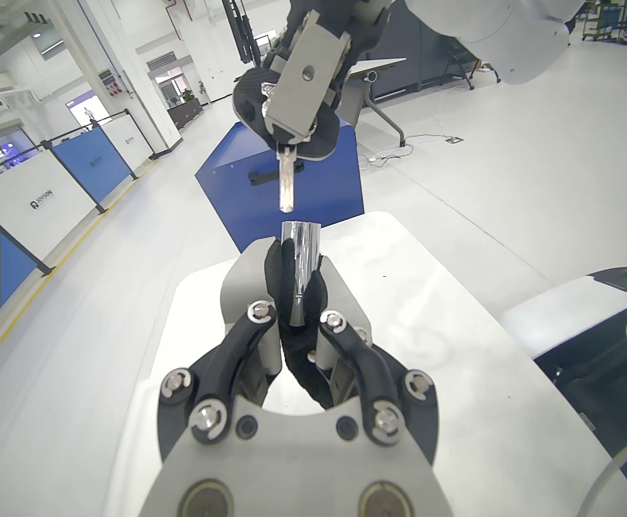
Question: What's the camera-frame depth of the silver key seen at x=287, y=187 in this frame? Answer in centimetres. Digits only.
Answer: 11.9

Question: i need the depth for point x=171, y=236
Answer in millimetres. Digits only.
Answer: 2260

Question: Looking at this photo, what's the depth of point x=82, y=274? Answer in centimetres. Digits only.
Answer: 225.4

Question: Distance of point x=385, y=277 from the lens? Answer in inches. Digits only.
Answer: 18.0

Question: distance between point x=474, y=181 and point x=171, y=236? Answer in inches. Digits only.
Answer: 102.1

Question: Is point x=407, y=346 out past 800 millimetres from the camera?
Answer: no

